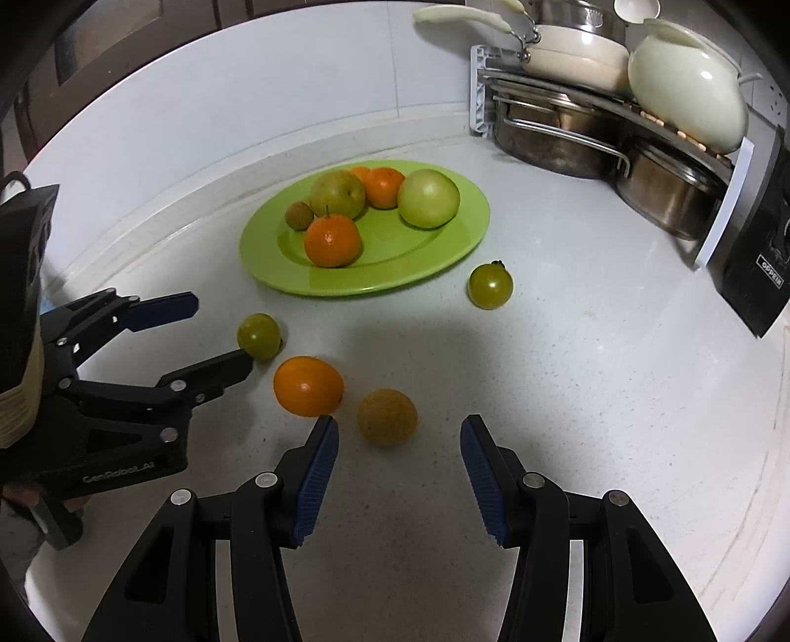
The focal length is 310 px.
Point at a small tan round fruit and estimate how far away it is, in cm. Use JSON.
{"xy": [388, 420], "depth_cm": 13.2}
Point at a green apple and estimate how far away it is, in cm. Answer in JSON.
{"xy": [429, 199], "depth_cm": 21.0}
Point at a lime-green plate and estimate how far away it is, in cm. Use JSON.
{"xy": [399, 255], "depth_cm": 22.1}
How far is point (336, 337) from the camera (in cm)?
18.7
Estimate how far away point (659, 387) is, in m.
0.144
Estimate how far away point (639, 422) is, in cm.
13.4
